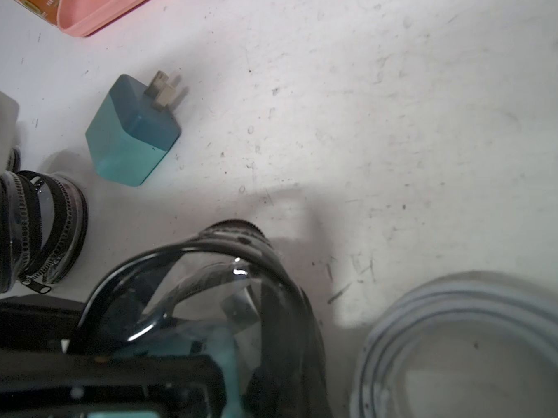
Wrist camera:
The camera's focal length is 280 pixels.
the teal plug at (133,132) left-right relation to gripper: left
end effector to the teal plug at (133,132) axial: 0.088 m
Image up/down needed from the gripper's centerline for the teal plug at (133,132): up
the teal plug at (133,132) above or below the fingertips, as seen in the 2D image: above
